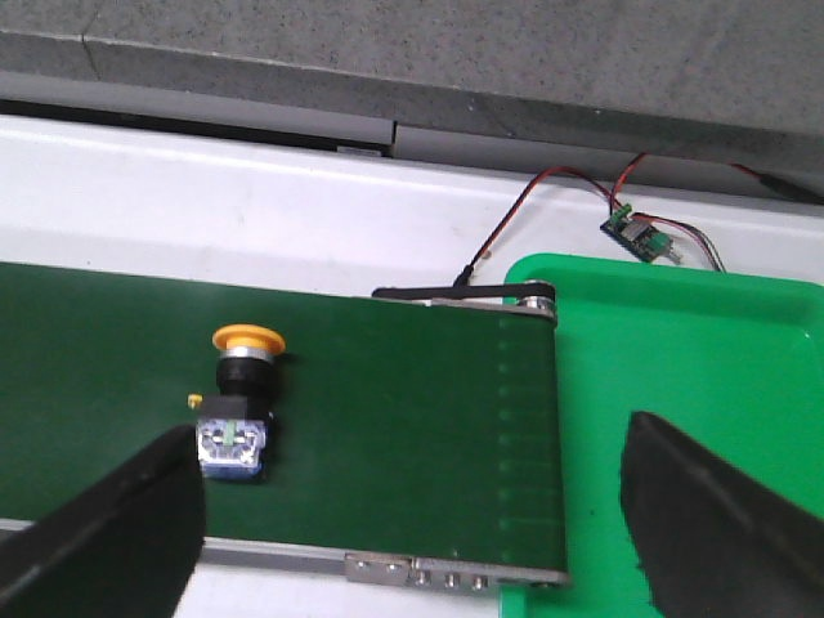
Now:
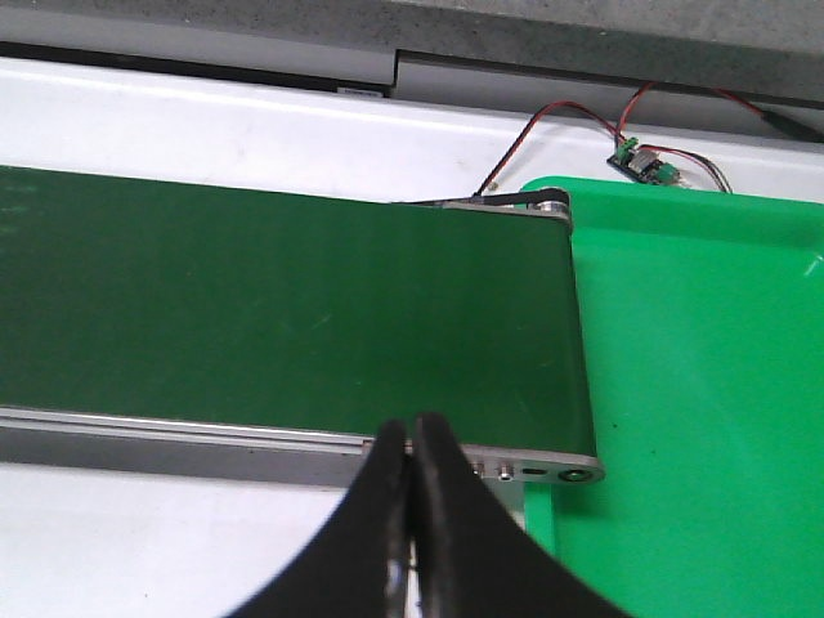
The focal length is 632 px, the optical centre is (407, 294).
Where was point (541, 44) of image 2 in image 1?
[537, 119]
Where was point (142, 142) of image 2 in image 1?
[146, 209]
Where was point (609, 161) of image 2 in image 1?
[603, 227]
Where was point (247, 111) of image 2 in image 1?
[249, 174]
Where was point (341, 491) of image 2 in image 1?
[327, 581]
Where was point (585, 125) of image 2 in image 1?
[582, 187]
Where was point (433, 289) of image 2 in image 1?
[419, 392]
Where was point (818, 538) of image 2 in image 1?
out of view
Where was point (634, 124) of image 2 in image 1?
[632, 184]
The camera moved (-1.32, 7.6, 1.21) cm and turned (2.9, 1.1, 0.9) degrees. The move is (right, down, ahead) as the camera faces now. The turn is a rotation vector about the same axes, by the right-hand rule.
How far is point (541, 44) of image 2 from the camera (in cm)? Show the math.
Same point in image 1: (537, 119)
Lens distortion: small
With the camera's turn undone = (537, 119) rotated by (-2.9, -1.1, -0.9) degrees = (520, 152)
Parallax in y = 152 - 44 = 108 px
Pixels from centre = 152 - 294 = -142 px
Depth = (focal length * move down - pixels from centre * move ahead) / parallax = (632 * 7.6 - (-142) * 1.21) / 108 = (4803.2 - (-171.82)) / 108 = 4975.02 / 108 = 46.1 cm
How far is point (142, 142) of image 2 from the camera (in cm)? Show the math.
Same point in image 1: (146, 209)
Lens distortion: small
With the camera's turn undone = (146, 209) rotated by (-2.9, -1.1, -0.9) degrees = (132, 245)
Parallax in y = 245 - 142 = 103 px
Pixels from centre = 245 - 294 = -49 px
Depth = (focal length * move down - pixels from centre * move ahead) / parallax = (632 * 7.6 - (-49) * 1.21) / 103 = (4803.2 - (-59.29)) / 103 = 4862.49 / 103 = 47.2 cm
